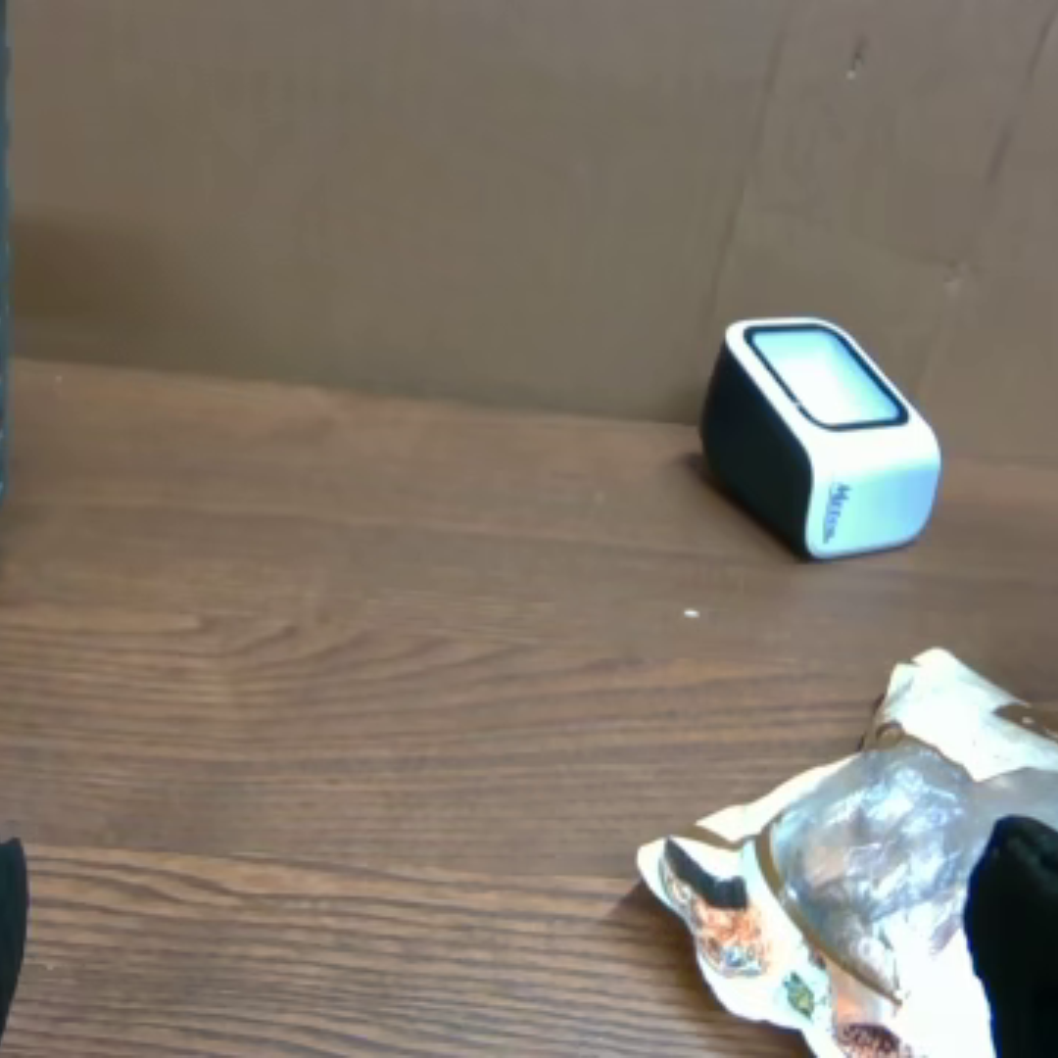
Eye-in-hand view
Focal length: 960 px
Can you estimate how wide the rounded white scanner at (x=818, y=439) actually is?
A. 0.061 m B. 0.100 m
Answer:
B.
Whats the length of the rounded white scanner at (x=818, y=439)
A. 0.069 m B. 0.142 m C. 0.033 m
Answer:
B.
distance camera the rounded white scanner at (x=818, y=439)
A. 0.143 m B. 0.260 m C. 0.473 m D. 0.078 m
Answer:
C.
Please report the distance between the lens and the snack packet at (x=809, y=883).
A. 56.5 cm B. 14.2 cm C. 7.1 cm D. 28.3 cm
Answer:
D.
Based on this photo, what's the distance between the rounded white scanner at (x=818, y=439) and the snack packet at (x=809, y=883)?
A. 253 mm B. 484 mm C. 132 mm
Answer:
A.
